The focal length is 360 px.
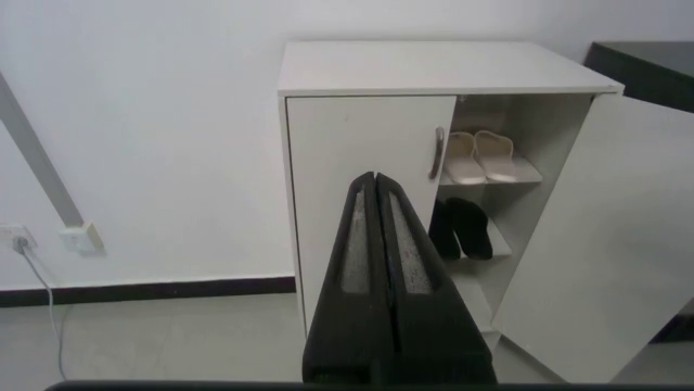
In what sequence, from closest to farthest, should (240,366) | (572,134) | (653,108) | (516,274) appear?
(653,108), (572,134), (516,274), (240,366)

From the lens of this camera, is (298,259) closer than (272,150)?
Yes

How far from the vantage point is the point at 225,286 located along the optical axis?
95.2 cm

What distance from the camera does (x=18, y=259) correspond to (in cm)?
85.3

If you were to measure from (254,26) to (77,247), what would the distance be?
654mm

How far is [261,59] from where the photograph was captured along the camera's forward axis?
636 mm

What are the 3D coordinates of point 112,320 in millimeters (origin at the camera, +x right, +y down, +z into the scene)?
(-608, 314, 924)

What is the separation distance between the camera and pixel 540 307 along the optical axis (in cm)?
70.0

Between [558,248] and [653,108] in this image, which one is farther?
[558,248]

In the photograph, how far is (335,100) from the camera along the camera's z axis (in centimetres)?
43.1

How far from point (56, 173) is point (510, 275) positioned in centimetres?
95.9

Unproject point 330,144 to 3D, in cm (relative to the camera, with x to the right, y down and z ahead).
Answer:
(-2.1, -7.1, 46.4)

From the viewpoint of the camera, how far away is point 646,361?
0.93 m

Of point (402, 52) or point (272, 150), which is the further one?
point (272, 150)

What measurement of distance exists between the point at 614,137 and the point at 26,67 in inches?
36.83

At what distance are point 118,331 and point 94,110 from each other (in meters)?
0.57

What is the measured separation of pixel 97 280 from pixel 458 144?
93.8 centimetres

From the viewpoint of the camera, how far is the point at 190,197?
79.0 cm

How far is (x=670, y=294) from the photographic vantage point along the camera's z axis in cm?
53.3

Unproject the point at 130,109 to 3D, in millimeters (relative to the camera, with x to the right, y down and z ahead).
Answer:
(-404, -169, 666)

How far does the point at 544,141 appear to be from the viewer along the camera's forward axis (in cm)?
62.2

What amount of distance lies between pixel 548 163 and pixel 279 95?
47.6 centimetres

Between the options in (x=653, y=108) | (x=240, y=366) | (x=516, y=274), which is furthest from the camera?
(x=240, y=366)
